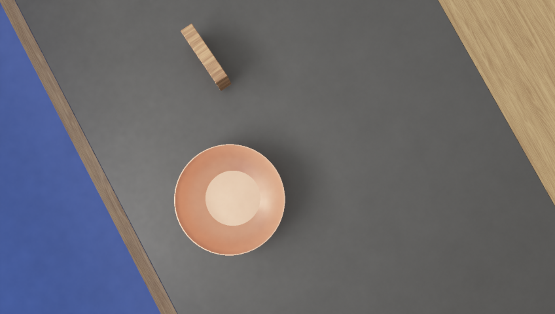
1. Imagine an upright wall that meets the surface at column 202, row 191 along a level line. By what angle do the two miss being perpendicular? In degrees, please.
39
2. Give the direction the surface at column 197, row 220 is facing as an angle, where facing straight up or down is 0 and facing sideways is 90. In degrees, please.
47
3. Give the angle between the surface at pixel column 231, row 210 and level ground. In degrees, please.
0
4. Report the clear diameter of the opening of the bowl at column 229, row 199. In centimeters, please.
16.7
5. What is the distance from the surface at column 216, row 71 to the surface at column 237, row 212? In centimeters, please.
22.8
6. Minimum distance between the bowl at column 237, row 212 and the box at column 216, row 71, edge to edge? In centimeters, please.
9.5
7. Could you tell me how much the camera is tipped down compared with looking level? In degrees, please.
87
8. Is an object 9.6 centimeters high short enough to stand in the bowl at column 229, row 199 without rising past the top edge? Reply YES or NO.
NO
